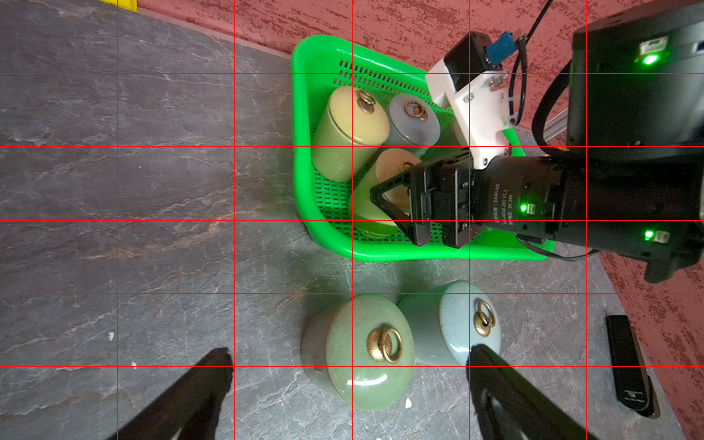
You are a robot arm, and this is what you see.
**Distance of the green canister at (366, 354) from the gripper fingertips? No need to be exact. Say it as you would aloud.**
ten centimetres

